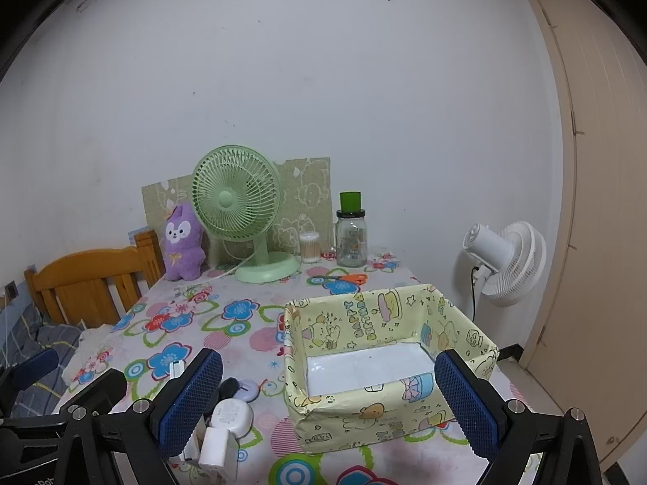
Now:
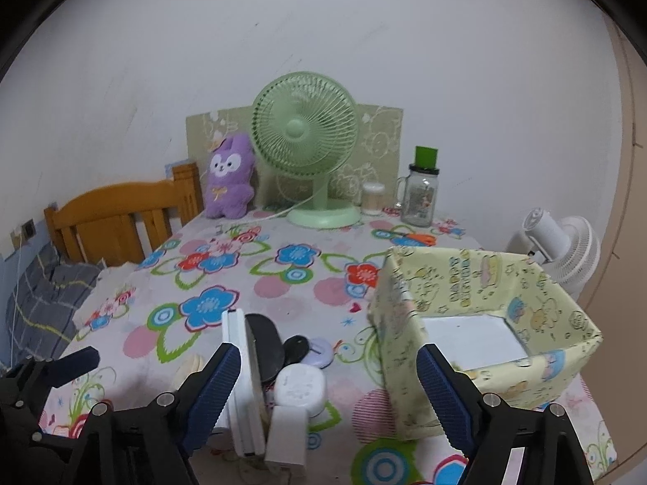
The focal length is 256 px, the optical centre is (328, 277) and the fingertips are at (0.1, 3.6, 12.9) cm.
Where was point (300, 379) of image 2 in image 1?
[229, 410]
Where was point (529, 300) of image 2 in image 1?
[433, 325]
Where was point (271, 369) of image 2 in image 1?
[210, 404]
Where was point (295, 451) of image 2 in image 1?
[218, 457]
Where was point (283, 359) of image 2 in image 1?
[218, 396]
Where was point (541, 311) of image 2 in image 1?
[444, 334]
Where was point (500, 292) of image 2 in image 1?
[407, 321]
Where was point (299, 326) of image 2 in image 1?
[236, 371]
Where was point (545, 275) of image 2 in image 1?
[444, 299]
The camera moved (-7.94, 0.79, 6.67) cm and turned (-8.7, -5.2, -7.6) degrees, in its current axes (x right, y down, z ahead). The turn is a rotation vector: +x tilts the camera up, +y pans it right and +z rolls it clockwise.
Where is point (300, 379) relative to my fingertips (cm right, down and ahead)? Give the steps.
Match in image 1: (229, 410)
Lens distortion: too large to triangulate
Depth by eye ≈ 20.4 cm
Right of the camera ≈ -2.4 cm
Down from the camera ≈ 8.6 cm
From the fingertips = (right, down, depth) - fingertips = (-2.4, 8.6, 20.4) - (0.1, 3.6, 12.9) = (-2.5, 5.0, 7.5) cm
If I closed now, would that point be between the fingertips? no
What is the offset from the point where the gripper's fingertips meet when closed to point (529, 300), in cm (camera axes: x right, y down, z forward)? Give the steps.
Match in image 1: (433, 325)
Lens distortion: too large to triangulate
Depth by eye ≈ 23.2 cm
Right of the camera ≈ 23.6 cm
Down from the camera ≈ 2.6 cm
From the fingertips = (right, down, depth) - fingertips = (23.6, 2.6, 23.2) - (0.1, 3.6, 12.9) = (23.5, -1.0, 10.3) cm
If I closed now, would that point be between the fingertips? no
